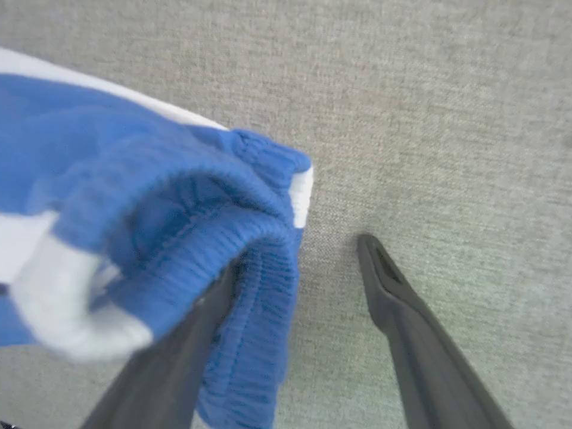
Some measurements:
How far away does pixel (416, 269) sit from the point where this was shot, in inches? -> 3.8 inches
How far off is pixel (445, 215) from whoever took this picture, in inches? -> 3.6 inches
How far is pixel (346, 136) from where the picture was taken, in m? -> 0.092 meters
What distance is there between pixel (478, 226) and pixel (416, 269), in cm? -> 2.3 centimeters
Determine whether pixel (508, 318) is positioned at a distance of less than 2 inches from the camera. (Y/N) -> N
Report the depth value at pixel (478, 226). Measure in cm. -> 9.1 centimeters
